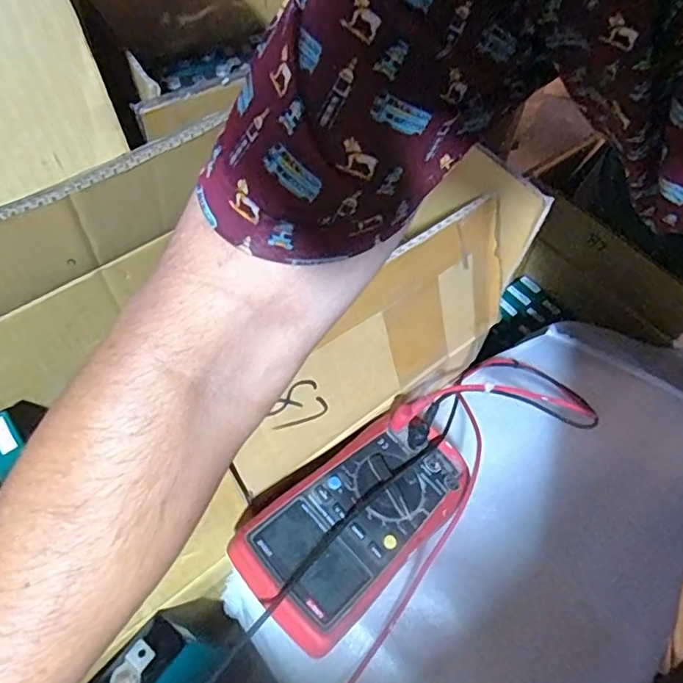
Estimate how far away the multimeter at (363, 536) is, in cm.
37.6
